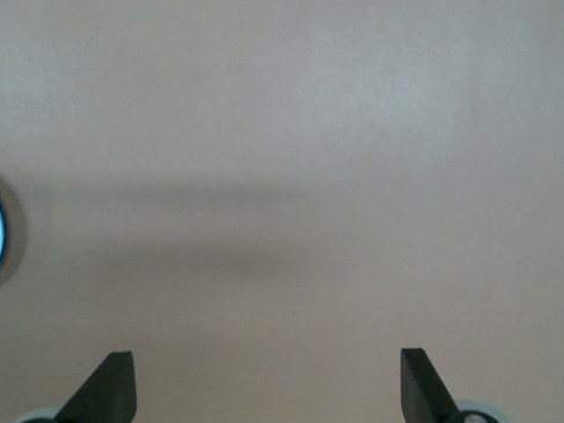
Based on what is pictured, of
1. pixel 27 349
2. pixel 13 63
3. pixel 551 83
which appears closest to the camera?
pixel 551 83

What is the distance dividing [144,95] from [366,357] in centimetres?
45.7

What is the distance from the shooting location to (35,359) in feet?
2.160

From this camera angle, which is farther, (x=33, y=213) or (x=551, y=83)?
(x=33, y=213)

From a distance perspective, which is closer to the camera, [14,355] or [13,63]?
[13,63]

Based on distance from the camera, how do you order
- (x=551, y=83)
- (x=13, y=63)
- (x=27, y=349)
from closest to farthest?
(x=551, y=83) → (x=13, y=63) → (x=27, y=349)

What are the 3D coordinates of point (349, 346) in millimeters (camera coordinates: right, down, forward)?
(92, 183, 621)

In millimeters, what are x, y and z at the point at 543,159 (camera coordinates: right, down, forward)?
(333, -65, 558)

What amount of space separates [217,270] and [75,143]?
0.250 metres

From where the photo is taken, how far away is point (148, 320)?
0.636 meters

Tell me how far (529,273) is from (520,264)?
0.018 metres

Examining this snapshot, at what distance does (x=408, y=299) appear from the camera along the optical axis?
1.980ft

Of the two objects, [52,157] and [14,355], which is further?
[14,355]

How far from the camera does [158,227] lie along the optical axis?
611 millimetres

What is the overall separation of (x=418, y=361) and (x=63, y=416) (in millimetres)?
98

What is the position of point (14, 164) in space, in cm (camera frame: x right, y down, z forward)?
(-35.6, -6.3, 61.0)

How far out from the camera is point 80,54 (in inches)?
22.74

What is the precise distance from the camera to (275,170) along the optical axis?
1.922 feet

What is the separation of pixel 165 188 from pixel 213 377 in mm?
272

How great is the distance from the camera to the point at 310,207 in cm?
59.1

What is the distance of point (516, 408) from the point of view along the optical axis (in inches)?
24.41

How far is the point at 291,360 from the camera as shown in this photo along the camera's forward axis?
2.069ft

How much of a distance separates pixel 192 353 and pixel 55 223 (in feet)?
0.842
